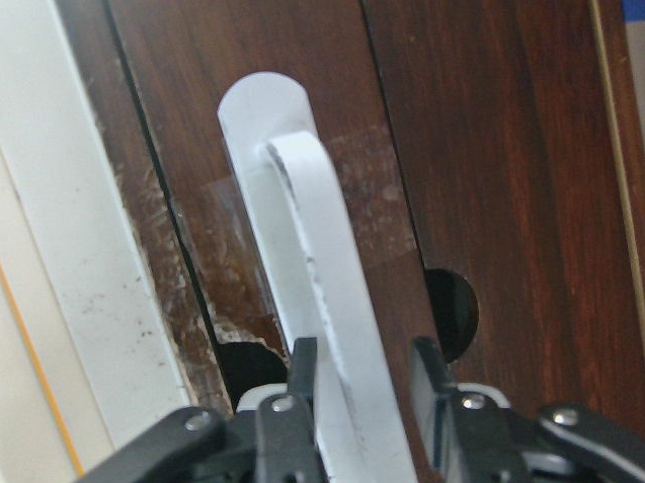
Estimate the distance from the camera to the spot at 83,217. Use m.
The camera is 0.147 m from the spot at 83,217.
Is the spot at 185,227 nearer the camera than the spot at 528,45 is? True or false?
true
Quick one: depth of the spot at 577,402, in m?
It's about 0.205 m away.
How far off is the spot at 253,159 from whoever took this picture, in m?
Estimated at 0.149 m.
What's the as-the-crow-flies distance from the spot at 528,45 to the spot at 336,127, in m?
Best guess: 0.085 m.
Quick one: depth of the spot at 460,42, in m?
About 0.173 m.
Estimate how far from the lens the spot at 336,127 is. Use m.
0.162 m.
